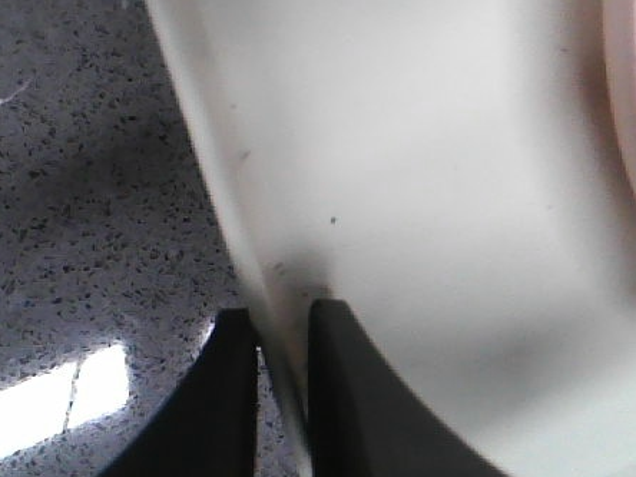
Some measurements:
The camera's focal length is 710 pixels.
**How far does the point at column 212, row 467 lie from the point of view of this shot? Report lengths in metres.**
about 0.073 m

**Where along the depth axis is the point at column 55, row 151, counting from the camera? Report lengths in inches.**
about 9.3 in

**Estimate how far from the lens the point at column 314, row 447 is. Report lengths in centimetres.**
about 9.6 cm

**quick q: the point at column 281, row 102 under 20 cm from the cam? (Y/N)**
Y

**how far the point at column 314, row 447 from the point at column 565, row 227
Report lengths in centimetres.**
about 8.1 cm

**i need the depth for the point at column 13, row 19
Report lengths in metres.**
about 0.230 m

